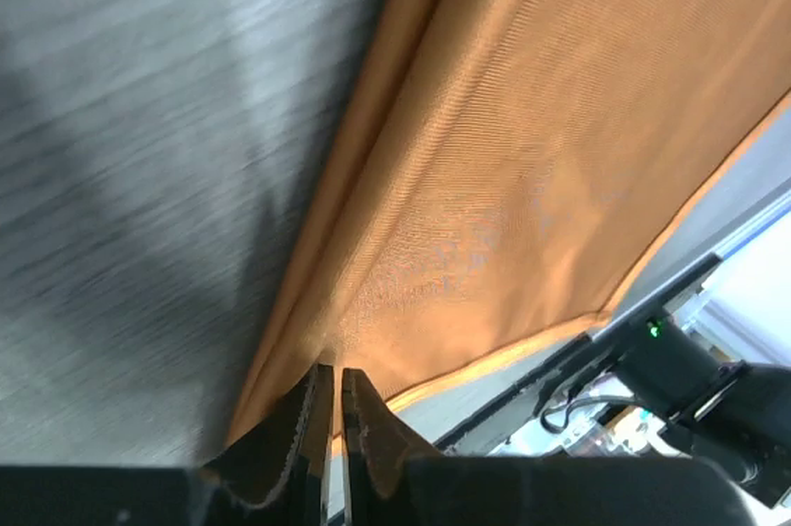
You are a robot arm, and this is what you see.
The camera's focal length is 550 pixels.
* **remaining TCP advance to the fabric at (543, 114):** 37 mm
* **end effector lateral offset to the fabric at (543, 114):** Right by 52 mm
